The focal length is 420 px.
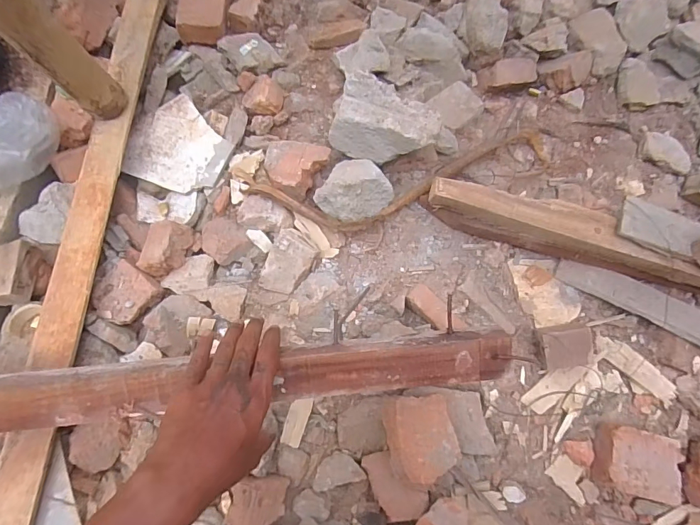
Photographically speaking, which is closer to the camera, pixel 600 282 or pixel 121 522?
pixel 121 522

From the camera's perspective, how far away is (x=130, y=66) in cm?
68.6

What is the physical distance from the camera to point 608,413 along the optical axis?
0.62 metres

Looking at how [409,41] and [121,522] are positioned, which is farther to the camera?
[409,41]

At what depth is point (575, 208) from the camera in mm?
611

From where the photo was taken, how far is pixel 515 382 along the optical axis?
2.048 ft

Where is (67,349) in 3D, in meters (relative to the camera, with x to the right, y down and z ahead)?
(-0.383, 0.118, 0.569)

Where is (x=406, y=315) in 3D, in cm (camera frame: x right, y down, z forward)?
(8.8, 8.2, 65.1)

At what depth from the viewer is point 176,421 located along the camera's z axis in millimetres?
340

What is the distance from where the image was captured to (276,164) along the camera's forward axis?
0.65 m

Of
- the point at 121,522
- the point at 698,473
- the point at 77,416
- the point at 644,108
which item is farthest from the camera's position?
the point at 644,108

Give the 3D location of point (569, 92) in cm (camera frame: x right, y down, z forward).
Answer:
(38.5, -29.9, 73.6)

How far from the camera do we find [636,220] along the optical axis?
581mm

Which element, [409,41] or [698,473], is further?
[409,41]

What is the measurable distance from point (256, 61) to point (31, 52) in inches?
12.75

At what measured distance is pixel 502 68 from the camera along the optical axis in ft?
2.33

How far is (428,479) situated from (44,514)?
1.564ft

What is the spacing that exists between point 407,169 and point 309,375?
0.40 m

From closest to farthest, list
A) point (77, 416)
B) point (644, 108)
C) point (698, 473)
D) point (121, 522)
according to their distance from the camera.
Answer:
point (121, 522) < point (77, 416) < point (698, 473) < point (644, 108)

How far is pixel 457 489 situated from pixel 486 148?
1.714ft

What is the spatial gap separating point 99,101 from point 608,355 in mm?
860

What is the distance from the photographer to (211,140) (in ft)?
2.27

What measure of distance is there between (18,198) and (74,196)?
0.10 metres
